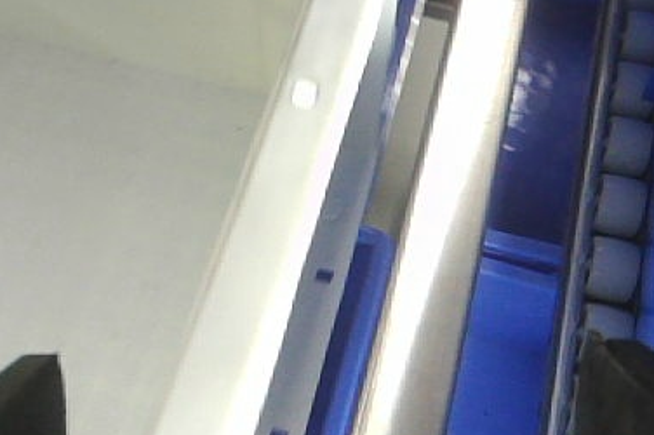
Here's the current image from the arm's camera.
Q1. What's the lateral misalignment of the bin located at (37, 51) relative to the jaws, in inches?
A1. About 5.7 inches to the left.

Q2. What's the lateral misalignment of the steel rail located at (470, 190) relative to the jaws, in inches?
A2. About 2.8 inches to the right.

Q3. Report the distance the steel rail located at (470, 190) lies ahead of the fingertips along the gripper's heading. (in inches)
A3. 11.3 inches more.

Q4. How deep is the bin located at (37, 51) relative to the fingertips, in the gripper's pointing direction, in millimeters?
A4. Close to 330 millimeters.

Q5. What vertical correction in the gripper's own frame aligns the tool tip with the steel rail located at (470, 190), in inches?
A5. Move the gripper 3.4 inches down.

